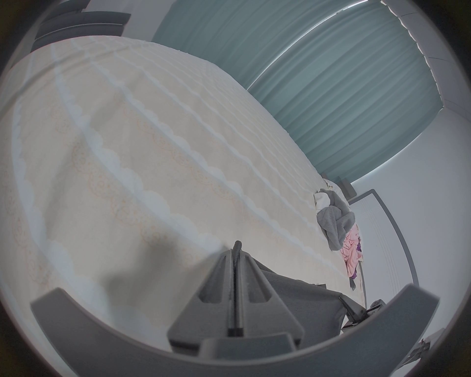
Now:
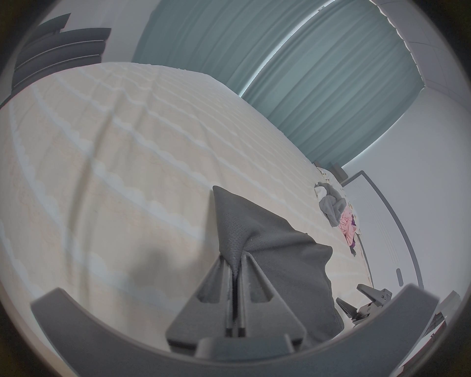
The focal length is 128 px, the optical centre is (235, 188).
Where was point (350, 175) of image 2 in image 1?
[359, 193]
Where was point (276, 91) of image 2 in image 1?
[287, 90]
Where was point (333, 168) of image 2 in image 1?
[341, 183]
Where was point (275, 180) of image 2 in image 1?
[238, 155]
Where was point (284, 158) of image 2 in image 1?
[277, 147]
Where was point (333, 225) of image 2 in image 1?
[332, 248]
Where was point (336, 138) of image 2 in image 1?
[348, 150]
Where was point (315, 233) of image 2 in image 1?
[297, 260]
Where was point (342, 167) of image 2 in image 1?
[351, 183]
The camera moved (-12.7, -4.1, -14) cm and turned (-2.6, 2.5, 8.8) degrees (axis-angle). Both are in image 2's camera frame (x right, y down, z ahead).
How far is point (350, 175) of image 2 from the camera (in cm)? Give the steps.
Same point in image 1: (359, 193)
Lens distortion: too large to triangulate
Depth by eye ≈ 131.2 cm
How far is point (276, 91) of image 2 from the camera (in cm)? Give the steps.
Same point in image 1: (287, 90)
Lens distortion: too large to triangulate
Depth by eye ≈ 113.4 cm
